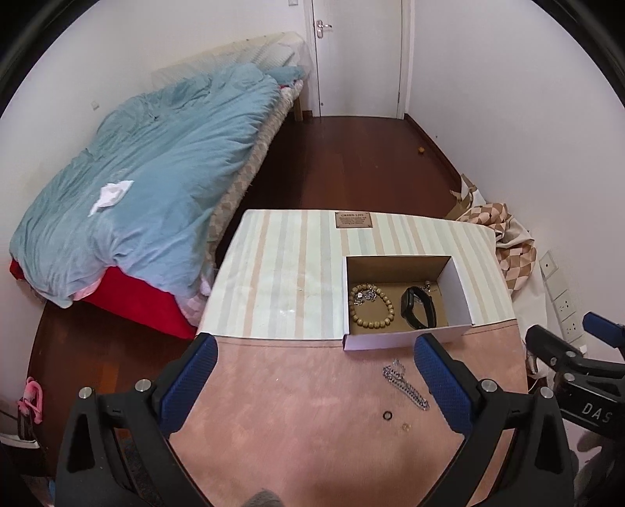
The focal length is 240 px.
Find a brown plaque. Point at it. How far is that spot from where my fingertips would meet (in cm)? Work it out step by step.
Where the fingertips would meet: pixel (314, 327), depth ~ 13.1 cm
Brown plaque: pixel (346, 218), depth ~ 49.1 cm
Forward = object depth - fingertip depth = 49.1 - 13.1 = 36.0 cm
Right of the fingertips ~ 6.6 cm
Down from the fingertips ~ -13.0 cm
Total distance = sqrt(forward**2 + right**2 + down**2) = sqrt(36.0**2 + 6.6**2 + (-13.0)**2) = 38.8 cm
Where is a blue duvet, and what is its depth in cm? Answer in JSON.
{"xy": [183, 139], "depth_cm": 54.8}
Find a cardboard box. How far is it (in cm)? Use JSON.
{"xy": [398, 273], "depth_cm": 37.1}
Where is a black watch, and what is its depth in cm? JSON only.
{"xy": [411, 293], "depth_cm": 34.2}
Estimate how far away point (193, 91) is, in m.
1.222
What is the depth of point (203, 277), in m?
0.466
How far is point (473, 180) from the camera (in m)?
1.095
